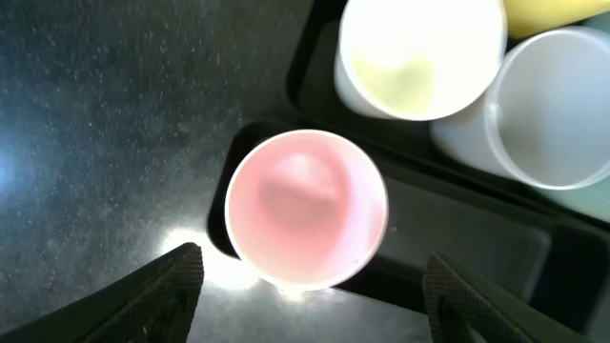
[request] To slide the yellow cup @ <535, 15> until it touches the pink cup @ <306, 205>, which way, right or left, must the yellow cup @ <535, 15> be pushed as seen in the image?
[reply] Left
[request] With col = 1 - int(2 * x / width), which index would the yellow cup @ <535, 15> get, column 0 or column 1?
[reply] Column 0
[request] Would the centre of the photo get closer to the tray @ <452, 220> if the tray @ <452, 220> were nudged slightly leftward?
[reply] Yes
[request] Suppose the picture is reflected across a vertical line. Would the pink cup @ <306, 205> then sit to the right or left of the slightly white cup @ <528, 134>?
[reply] Right
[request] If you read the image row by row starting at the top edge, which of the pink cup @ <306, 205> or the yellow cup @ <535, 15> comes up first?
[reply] The yellow cup
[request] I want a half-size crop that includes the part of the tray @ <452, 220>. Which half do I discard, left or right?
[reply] Left
